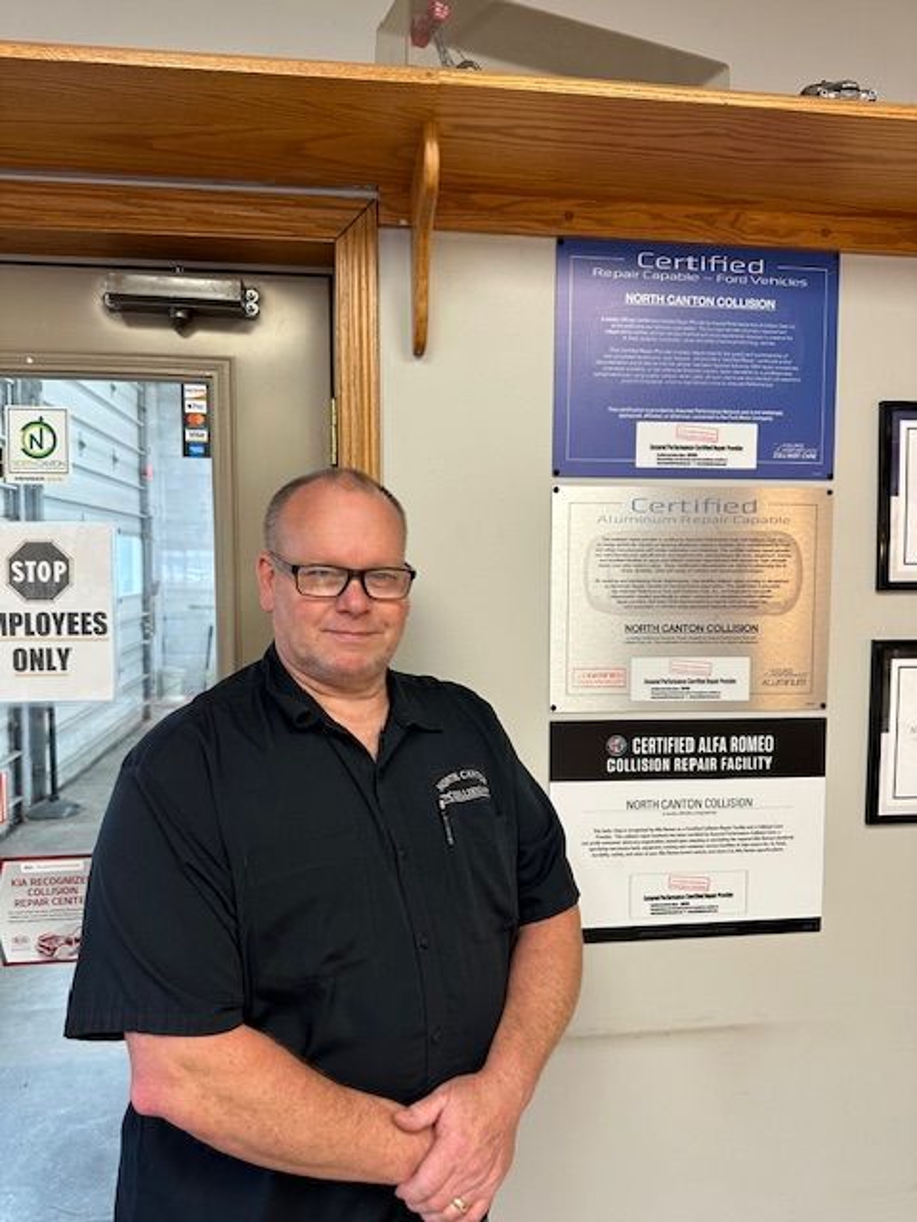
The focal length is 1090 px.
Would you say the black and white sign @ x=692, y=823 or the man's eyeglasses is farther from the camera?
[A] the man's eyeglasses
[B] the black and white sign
B
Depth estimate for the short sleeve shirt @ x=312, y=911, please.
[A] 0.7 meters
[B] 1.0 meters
B
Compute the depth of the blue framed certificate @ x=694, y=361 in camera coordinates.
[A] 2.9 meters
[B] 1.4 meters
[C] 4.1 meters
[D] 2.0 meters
B
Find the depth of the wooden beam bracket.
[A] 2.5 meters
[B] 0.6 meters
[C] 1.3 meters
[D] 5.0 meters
C
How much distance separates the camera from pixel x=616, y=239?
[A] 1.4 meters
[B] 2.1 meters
A
